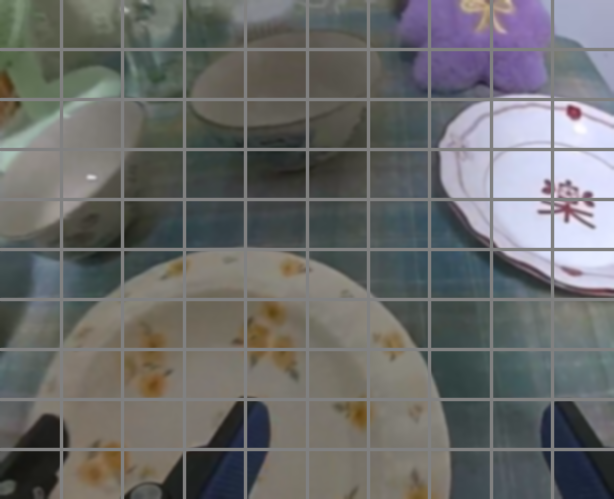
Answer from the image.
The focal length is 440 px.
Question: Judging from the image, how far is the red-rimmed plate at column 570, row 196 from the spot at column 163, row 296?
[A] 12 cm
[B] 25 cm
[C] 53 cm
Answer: B

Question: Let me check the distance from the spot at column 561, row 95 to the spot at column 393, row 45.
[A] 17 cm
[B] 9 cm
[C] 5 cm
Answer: A

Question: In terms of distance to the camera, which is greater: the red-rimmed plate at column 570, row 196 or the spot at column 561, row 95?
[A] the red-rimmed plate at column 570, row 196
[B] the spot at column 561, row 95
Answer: B

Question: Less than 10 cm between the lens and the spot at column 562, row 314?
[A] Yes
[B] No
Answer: B

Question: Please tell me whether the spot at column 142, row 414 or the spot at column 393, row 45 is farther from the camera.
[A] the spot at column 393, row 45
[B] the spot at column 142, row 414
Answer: A

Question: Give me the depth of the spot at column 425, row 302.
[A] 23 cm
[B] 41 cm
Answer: A

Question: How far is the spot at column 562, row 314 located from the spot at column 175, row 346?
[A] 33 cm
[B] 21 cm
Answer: B

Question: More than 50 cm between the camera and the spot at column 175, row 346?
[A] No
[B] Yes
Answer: A

